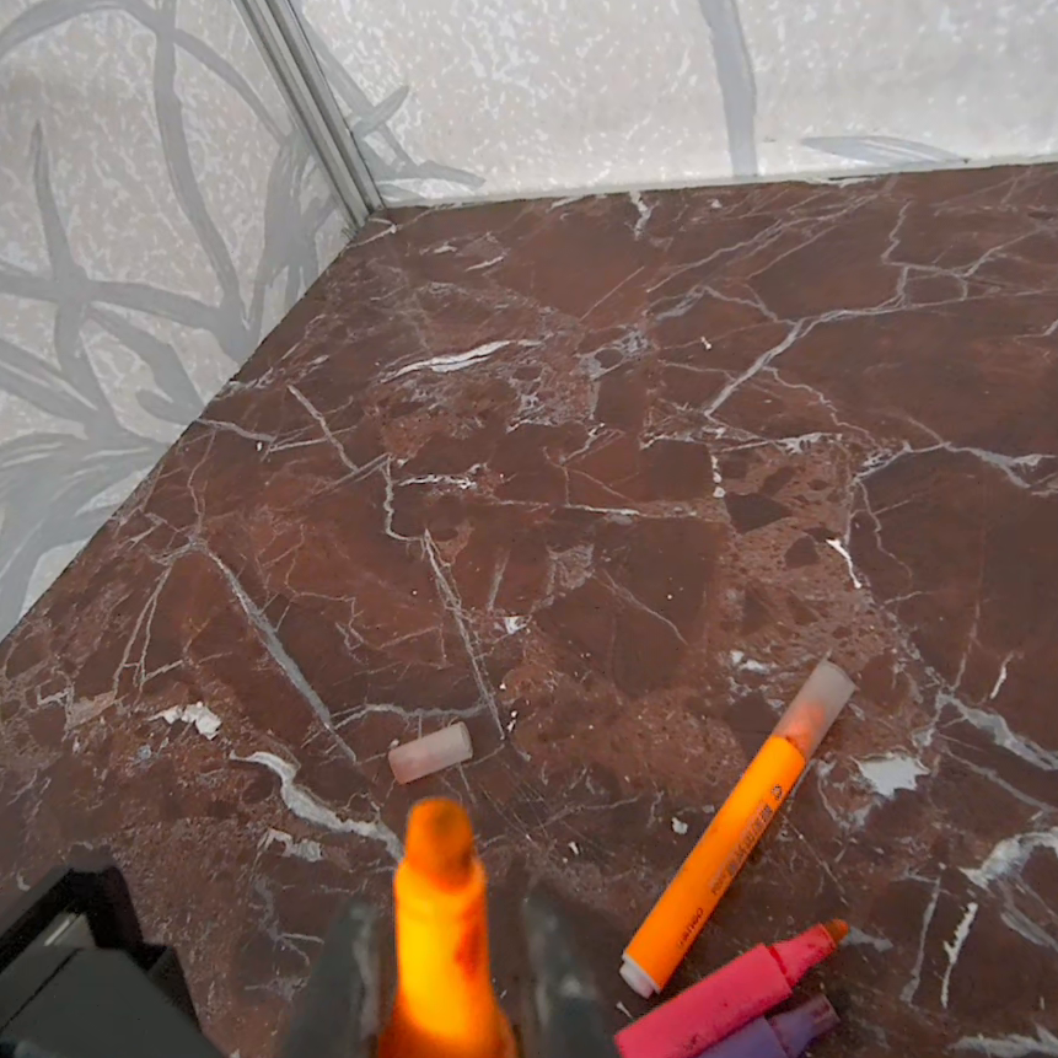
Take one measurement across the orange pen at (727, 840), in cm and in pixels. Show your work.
True span ~ 13.4 cm
Edges: (632, 987), (840, 669)
Span in the image = sqrt((840 - 632)**2 + (987 - 669)**2) = 380 px
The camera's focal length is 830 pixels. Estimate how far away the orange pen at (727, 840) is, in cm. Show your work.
Distance = focal length * true span / span in the image = 830 * 13.4 / 380 = 29.3 cm
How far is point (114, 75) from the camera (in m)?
0.671
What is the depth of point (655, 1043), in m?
0.266
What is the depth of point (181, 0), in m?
0.701
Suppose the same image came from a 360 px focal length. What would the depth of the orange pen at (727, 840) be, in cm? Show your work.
Distance = focal length * true span / span in the image = 360 * 13.4 / 380 = 12.7 cm
